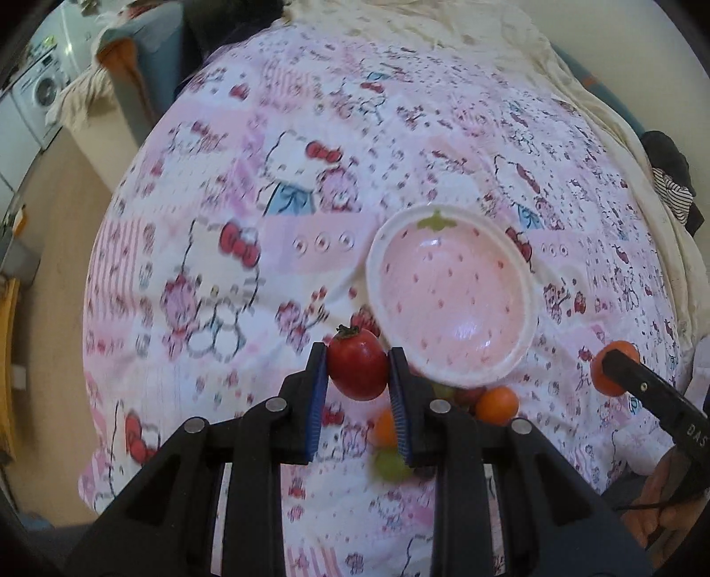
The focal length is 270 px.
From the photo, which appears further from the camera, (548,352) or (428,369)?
(548,352)

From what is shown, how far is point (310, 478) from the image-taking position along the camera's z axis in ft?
0.597

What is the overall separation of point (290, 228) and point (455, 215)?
7.31 inches

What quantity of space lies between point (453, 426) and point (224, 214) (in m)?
0.250

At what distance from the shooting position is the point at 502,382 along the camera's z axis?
248mm

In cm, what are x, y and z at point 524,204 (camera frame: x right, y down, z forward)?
(24.7, -11.9, 33.7)

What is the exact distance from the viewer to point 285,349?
21.6cm

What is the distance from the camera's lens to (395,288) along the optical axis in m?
0.267

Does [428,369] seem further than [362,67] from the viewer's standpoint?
No

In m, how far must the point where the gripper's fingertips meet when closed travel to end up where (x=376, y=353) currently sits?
0.023

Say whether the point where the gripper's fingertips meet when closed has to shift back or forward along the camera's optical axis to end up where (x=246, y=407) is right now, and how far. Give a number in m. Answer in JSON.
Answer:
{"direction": "forward", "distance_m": 0.057}

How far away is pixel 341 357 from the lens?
10.8 centimetres

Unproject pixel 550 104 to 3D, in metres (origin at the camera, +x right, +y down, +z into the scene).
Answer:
(0.629, -0.586, 0.568)

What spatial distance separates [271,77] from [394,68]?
0.274 metres

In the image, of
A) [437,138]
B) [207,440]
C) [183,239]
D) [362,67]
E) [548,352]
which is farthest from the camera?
[362,67]

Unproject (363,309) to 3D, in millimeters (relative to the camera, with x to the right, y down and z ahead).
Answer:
(6, 22, 245)

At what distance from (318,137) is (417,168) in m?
0.131

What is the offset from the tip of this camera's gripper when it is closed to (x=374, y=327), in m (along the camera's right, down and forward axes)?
(0.016, 0.003, 0.107)

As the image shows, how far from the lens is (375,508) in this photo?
169mm

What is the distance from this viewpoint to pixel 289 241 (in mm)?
254

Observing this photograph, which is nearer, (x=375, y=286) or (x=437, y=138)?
(x=375, y=286)

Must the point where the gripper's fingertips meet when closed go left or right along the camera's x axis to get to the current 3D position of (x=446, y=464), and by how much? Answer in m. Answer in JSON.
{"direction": "right", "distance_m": 0.023}

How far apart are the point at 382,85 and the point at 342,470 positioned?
54.7 cm

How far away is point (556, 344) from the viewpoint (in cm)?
25.6

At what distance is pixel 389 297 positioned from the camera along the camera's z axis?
10.15 inches

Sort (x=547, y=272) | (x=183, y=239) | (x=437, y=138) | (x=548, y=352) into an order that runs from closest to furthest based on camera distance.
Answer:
(x=183, y=239), (x=548, y=352), (x=547, y=272), (x=437, y=138)

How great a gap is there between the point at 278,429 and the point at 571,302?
39.5 cm
